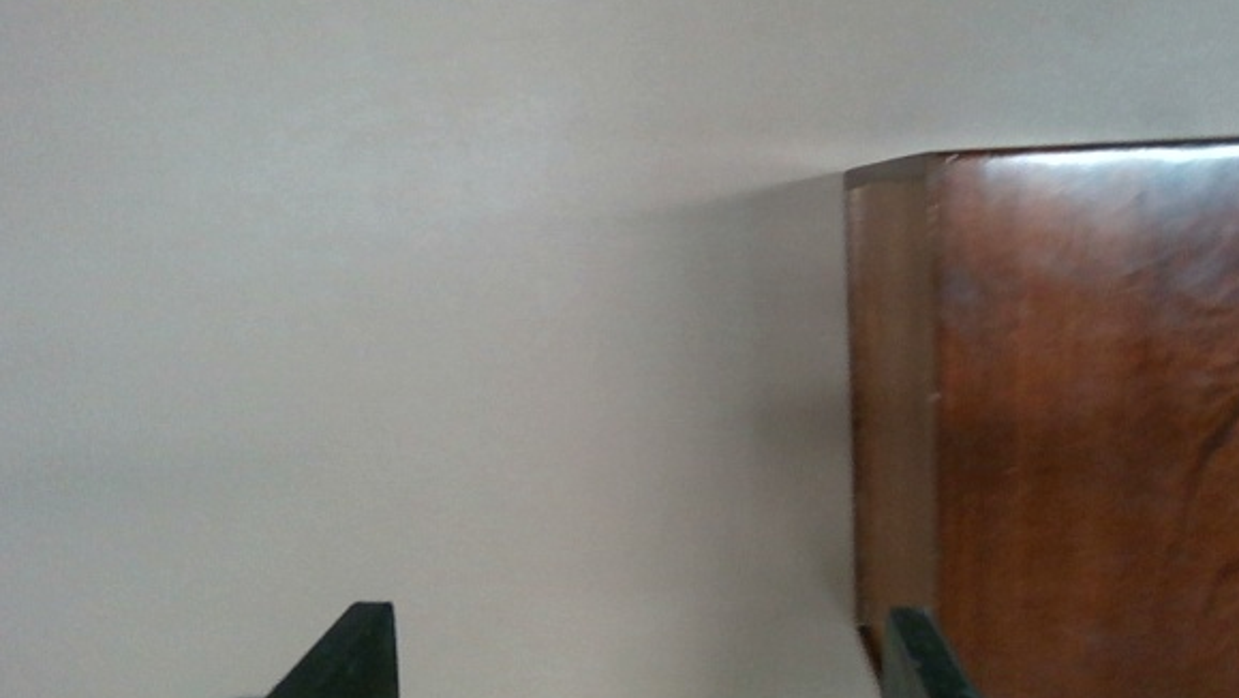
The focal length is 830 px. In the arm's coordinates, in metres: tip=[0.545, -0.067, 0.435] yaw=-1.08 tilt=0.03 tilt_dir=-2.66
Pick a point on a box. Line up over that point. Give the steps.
Box: pixel (1111, 454)
Where the gripper would land: (677, 353)
Offset right in the picture ≈ 0.210 m
Offset up in the picture ≈ -0.025 m
Picture right, in the arm's axes = (cos(yaw), sin(yaw)) = (cos(-1.08), sin(-1.08)) = (0.471, -0.882)
Picture up, in the arm's axes = (-sin(yaw), cos(yaw)) = (0.882, 0.471)
Move = offset right × picture right + offset up × picture up = 0.210 × (0.471, -0.882) + (-0.025) × (0.882, 0.471) = (0.077, -0.197) m
New position = tip + move = (0.545, -0.067) + (0.077, -0.197) = (0.622, -0.264) m
Distance to move = √(0.077² + (-0.197)²) = 0.212 m
Lined up to begin with (within 0.02 m)? 0.212 ≥ 0.02, so no
